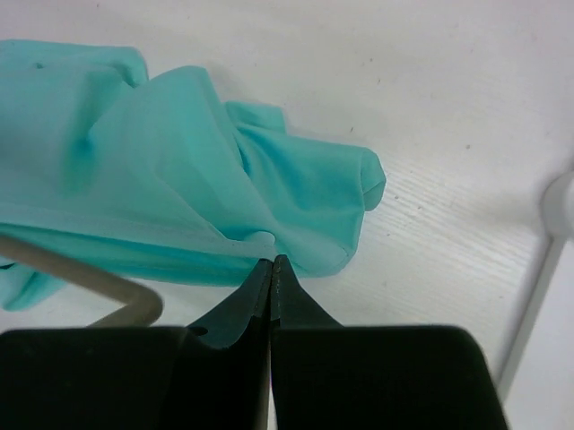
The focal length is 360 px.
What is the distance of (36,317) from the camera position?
0.309 metres

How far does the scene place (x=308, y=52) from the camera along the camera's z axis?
289 millimetres

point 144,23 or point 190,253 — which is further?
point 144,23

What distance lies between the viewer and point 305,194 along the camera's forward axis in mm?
256

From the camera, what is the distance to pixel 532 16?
0.261m

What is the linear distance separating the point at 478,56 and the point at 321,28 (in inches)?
4.86

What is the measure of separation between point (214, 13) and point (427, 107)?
0.652 feet

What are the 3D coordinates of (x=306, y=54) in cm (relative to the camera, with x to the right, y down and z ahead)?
(1.4, -13.4, 28.9)

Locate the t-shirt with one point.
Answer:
(178, 171)

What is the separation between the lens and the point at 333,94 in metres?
0.282

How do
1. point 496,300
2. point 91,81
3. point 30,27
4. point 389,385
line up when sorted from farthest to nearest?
point 30,27
point 91,81
point 496,300
point 389,385

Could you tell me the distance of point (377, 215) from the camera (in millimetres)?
266

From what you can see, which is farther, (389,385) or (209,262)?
(209,262)

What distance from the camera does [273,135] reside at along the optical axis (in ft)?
0.865

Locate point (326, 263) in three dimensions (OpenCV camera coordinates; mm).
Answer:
(27, 33, 251)

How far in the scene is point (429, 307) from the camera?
0.254m

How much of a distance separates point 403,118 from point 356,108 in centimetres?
3.6

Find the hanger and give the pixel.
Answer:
[86, 277]
